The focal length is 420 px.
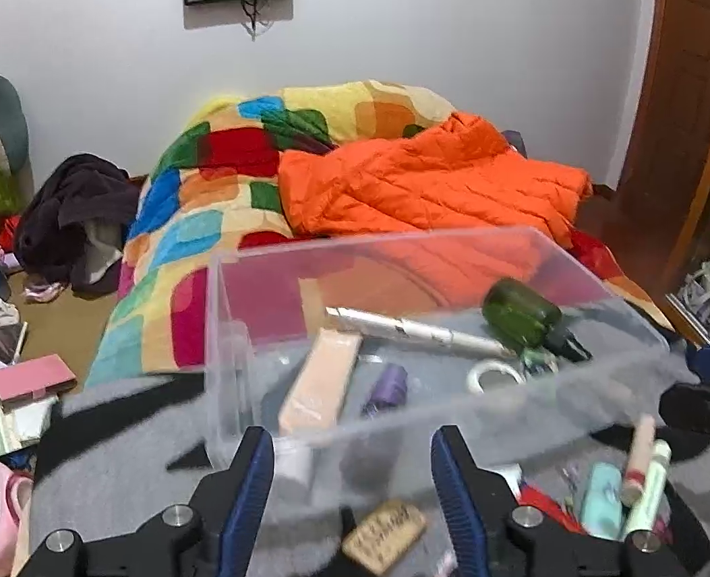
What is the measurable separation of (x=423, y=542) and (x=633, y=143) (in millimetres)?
2576

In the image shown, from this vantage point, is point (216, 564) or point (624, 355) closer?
point (216, 564)

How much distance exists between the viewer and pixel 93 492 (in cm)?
18.4

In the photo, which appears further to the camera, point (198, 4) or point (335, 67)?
point (335, 67)

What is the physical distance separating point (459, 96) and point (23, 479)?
1980 mm

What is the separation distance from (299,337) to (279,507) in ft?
0.487

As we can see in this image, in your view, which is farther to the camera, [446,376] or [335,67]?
[335,67]

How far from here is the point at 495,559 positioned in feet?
0.200

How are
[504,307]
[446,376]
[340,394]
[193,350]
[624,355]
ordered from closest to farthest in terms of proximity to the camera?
[624,355], [340,394], [446,376], [504,307], [193,350]

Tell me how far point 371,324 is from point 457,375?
72mm

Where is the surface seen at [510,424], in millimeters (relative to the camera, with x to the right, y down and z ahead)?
(78, 66, 187)

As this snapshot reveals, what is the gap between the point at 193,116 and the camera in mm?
1494

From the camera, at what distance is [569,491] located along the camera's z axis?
19.4cm

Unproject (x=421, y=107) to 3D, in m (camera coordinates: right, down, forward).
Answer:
(0.151, -0.421, 0.887)

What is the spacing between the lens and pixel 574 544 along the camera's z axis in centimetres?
6.2

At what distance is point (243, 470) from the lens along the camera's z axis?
8.8 cm

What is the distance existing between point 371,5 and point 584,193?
1.309 meters

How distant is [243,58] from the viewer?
1.413 metres

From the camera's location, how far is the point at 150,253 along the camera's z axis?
25.26 inches

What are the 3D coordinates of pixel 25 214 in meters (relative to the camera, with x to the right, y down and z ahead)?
(-0.755, -0.195, 0.721)

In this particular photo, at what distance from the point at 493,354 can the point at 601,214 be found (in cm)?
228.9

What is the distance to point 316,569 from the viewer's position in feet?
0.532

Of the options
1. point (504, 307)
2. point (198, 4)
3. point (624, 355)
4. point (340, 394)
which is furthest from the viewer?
point (198, 4)
